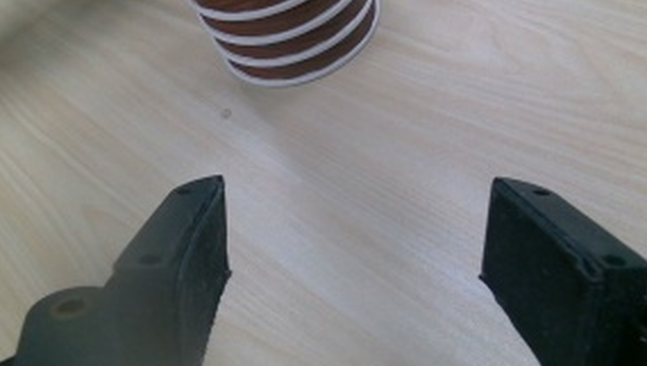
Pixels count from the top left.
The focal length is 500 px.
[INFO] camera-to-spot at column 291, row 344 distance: 17.8 centimetres
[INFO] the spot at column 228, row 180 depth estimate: 22.5 centimetres
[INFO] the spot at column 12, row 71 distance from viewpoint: 32.4 centimetres
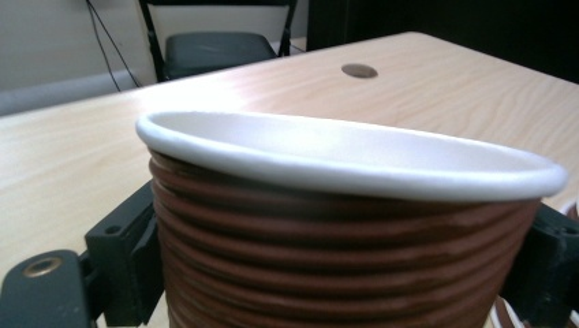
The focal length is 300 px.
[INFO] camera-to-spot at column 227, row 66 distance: 95.2 centimetres
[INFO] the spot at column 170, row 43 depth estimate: 106.1 centimetres
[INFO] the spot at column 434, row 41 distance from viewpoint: 52.7 centimetres
